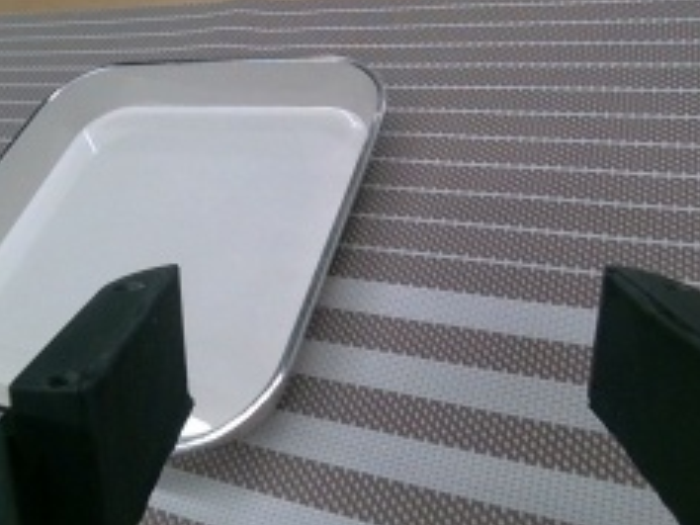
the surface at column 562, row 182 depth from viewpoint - 8.0 in.
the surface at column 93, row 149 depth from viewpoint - 10.7 in.
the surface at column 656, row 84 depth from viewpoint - 8.6 in.
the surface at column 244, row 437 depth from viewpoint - 6.9 in.
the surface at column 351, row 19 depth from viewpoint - 11.2 in.
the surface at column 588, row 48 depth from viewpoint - 9.3 in.
